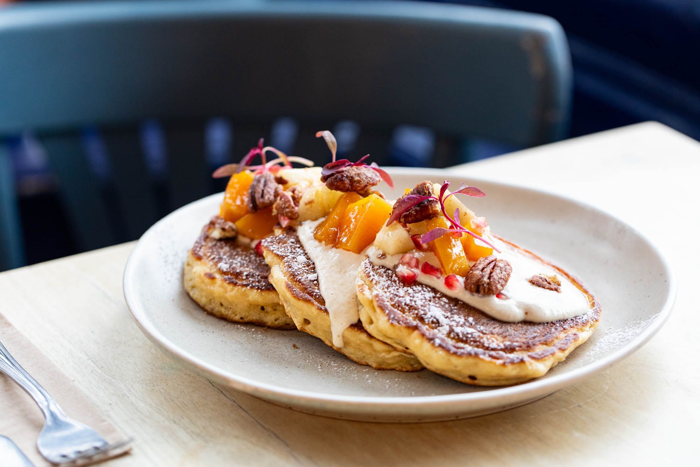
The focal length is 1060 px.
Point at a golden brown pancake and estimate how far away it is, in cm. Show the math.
Location: (464, 331)
Edge pixels: (359, 308), (567, 352)
Size in pixels = sqrt((567 - 359)^2 + (352 - 308)^2) = 213 px
Real size: about 9.6 cm
Depth = focal length * real size / size in pixels = 1060 * 9.6 / 213 = 47.8 cm
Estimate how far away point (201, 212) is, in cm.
63.3
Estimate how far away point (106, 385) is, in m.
0.507
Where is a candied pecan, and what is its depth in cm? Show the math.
Location: (352, 179)
Edge pixels: (321, 181), (380, 178)
Size in pixels = sqrt((380 - 321)^2 + (181 - 178)^2) = 59 px
Real size: about 3.1 cm
Depth = focal length * real size / size in pixels = 1060 * 3.1 / 59 = 55.7 cm
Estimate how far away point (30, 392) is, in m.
0.478
